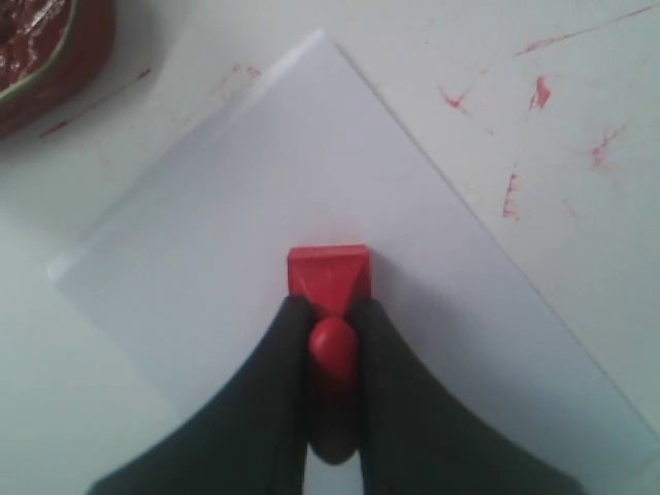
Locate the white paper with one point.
<248, 227>

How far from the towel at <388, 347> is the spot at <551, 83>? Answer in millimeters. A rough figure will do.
not in view

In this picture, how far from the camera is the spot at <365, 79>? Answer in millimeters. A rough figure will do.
~137 mm

